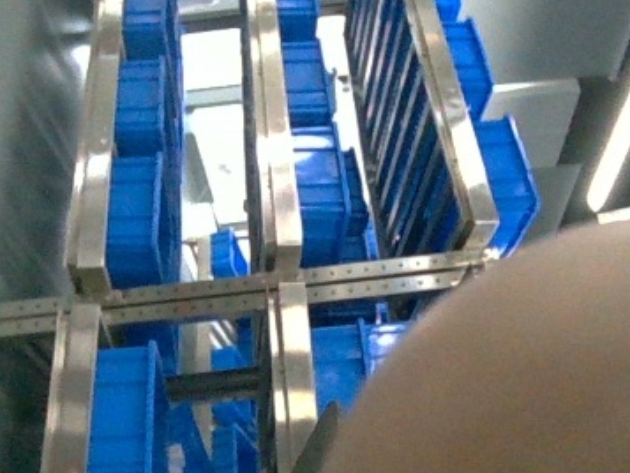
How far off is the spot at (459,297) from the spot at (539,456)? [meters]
0.02

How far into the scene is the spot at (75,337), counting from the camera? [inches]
70

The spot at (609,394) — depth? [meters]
0.06

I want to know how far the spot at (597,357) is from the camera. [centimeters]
6

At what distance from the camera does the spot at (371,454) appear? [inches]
3

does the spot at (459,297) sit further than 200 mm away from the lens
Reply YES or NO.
NO

